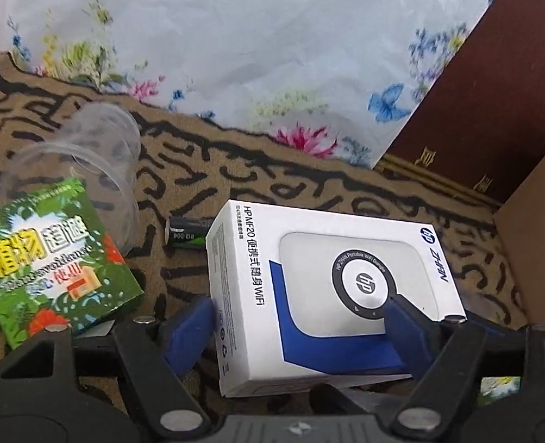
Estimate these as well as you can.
[INFO] measured depth of the point at (208, 150): 10.8 inches
[INFO] measured depth of the point at (528, 231): 11.7 inches
[INFO] measured depth of the point at (33, 234): 5.5 inches
[INFO] measured depth of the point at (185, 359): 4.4 inches
[INFO] measured depth of the point at (342, 289): 5.9 inches
[INFO] measured depth of the point at (489, 317): 10.1 inches
[INFO] the point at (216, 142) camera distance: 11.2 inches
[INFO] the point at (528, 231) / the point at (185, 359) distance: 12.2 inches
